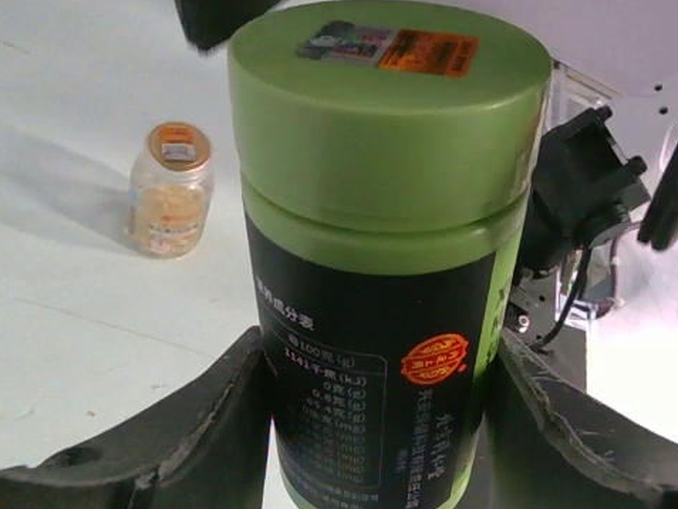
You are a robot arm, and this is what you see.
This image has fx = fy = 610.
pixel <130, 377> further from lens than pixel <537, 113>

Yes.

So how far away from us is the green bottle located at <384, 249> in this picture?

Around 8.8 cm.

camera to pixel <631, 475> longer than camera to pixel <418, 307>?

No.

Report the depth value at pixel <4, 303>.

Around 38.9 cm.

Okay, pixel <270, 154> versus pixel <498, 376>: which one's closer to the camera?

Pixel <270, 154>.

